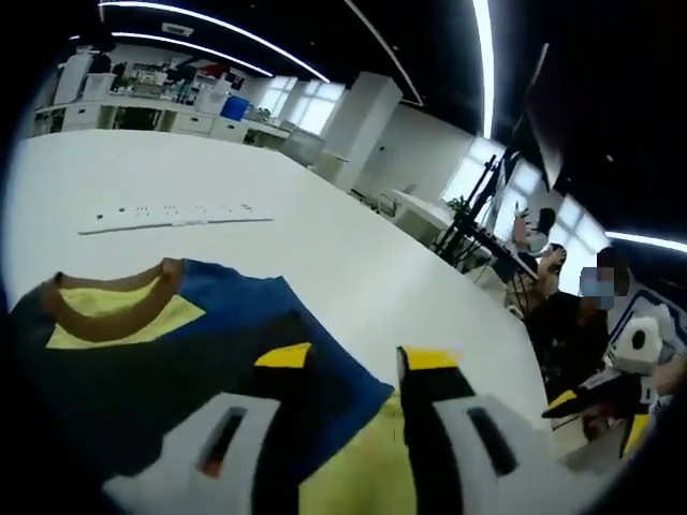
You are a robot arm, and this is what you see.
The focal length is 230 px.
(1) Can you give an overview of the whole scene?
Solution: A wide-angle view shows a large white table with a multicoloured shirt near the camera and a long white strip further back. People and equipment are on the right, and a cluttered counter stands at the back. The room has a dark ceiling with bright line lights, white walls and tall windows.
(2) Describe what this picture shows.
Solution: A gripper with two yellow-tipped fingers is held over a dark, blue and yellow shirt spread on a white table in a large room.
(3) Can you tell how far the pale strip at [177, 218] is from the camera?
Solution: 8.5 inches
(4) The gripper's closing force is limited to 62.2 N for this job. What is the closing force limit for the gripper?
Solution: 62.2 N
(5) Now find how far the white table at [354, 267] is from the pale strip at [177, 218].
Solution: 10.2 inches
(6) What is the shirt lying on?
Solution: A white table
